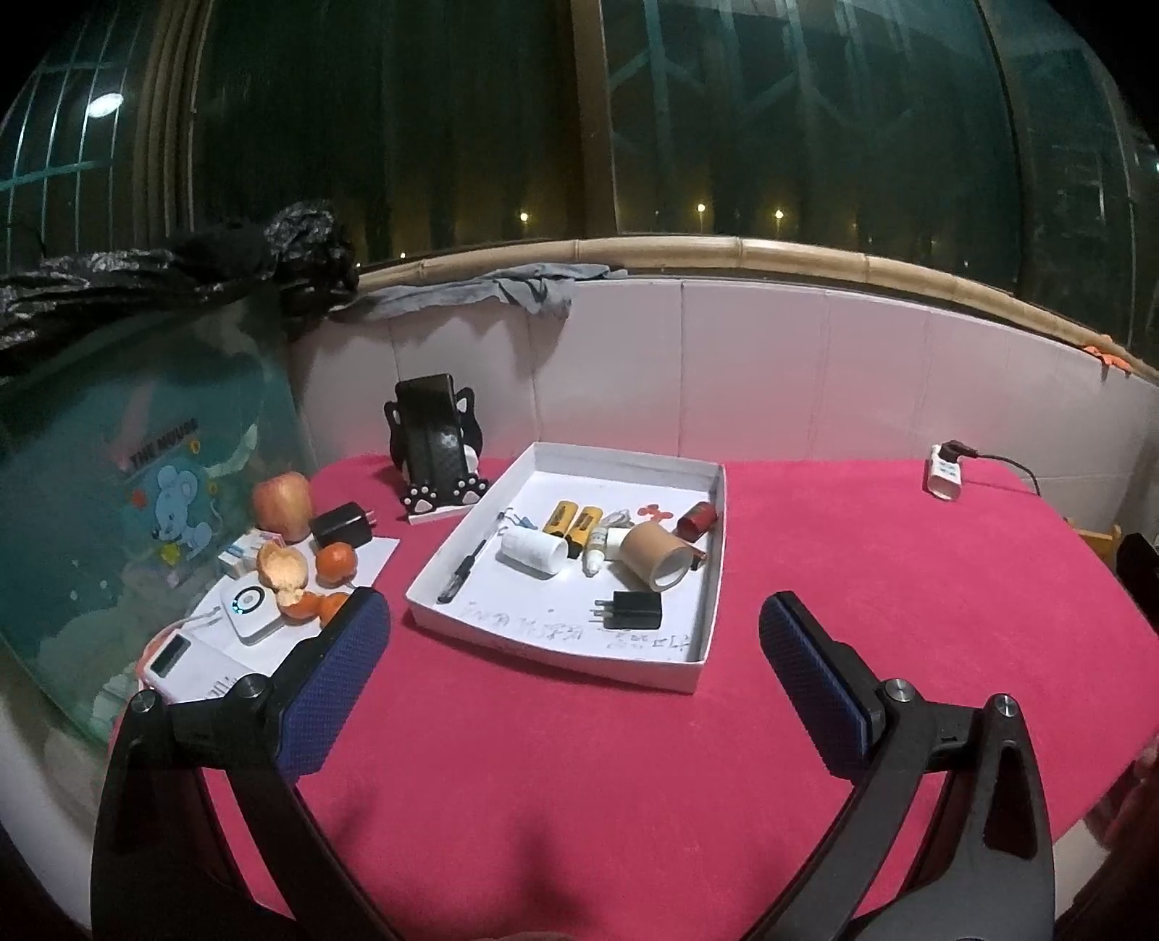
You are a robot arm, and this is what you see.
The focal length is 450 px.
The cardboard tube at 653,554 is approximately 1.9 inches in width.
From the viewpoint of this photo, the white tray at 513,609 is 15.3 inches away.
